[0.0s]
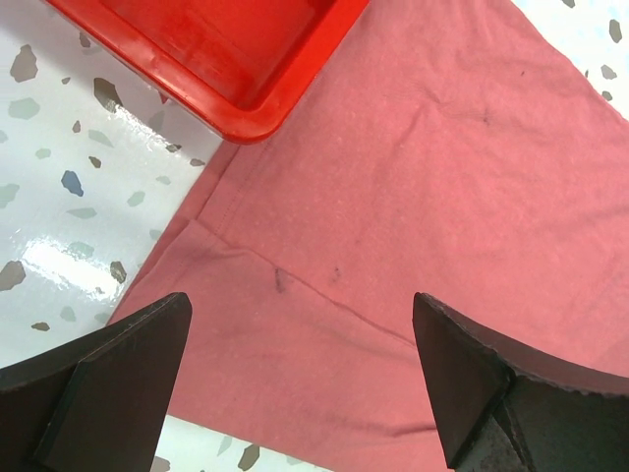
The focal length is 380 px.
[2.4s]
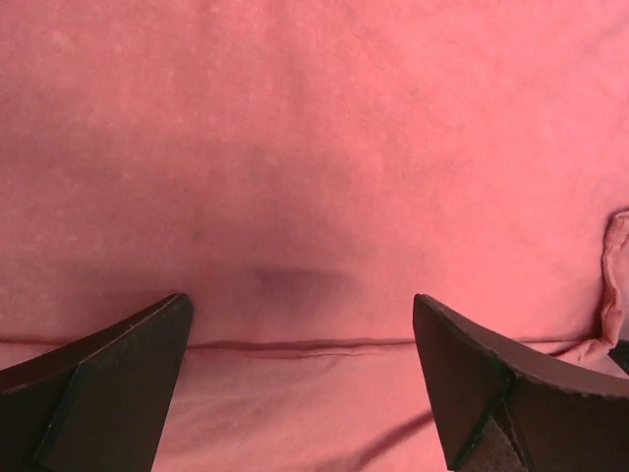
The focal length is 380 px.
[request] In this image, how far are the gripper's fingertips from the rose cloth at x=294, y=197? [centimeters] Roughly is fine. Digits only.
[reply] 4
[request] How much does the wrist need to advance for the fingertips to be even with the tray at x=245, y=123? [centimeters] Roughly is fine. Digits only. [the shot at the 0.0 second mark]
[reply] 7
